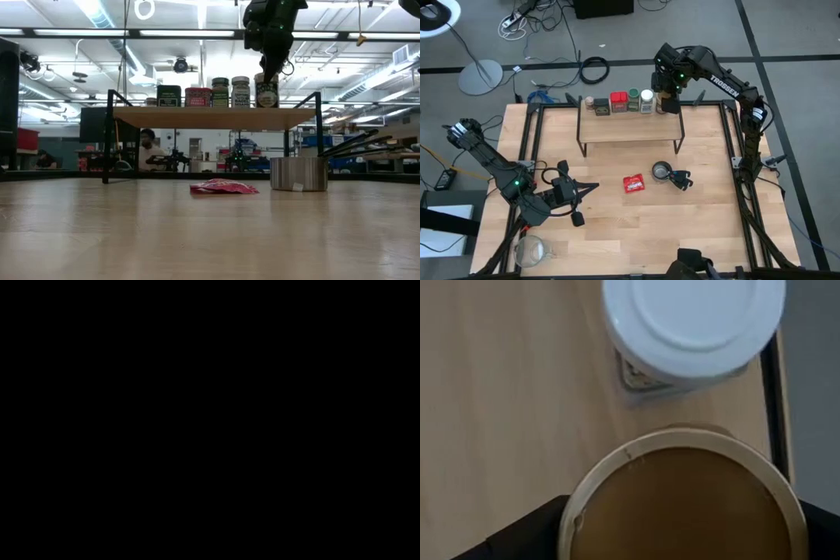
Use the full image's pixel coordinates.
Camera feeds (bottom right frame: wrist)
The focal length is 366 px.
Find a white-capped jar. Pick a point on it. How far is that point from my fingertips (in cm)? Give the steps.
Where the fingertips would meet: pixel (675, 508), depth ~ 10.9 cm
White-capped jar: pixel (692, 305), depth ~ 8.6 cm
Ahead = object depth - fingertip depth = 8.6 - 10.9 = -2.3 cm
Right of the fingertips ~ 0.2 cm
Down from the fingertips ~ -5.2 cm
Total distance = sqrt(ahead**2 + right**2 + down**2) = sqrt((-2.3)**2 + 0.2**2 + (-5.2)**2) = 5.7 cm
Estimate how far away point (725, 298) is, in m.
0.086
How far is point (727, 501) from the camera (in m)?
0.083
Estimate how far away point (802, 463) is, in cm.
115.4
